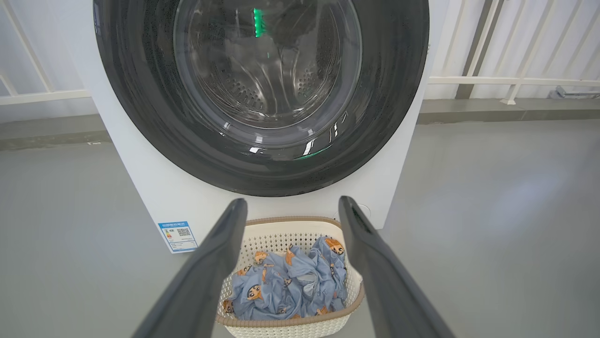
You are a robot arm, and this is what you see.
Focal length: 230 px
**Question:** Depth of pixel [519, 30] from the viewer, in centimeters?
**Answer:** 125.6 cm

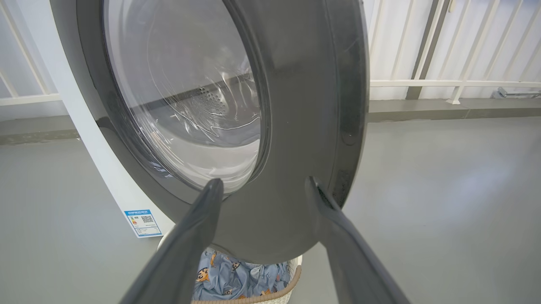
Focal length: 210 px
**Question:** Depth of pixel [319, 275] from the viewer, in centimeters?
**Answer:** 51.9 cm

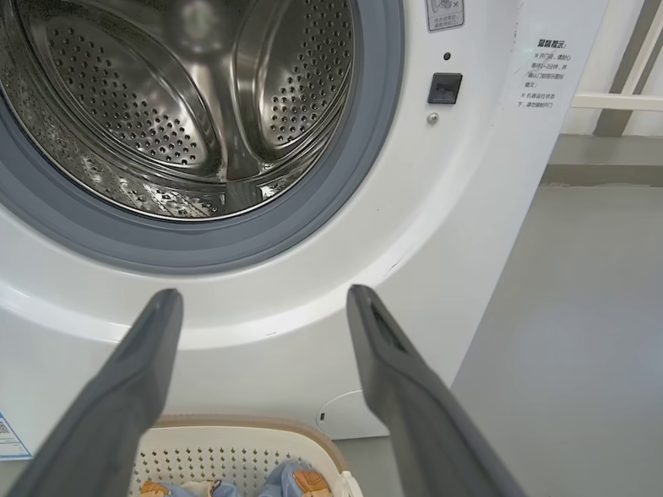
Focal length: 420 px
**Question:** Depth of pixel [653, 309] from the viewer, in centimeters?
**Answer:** 87.1 cm

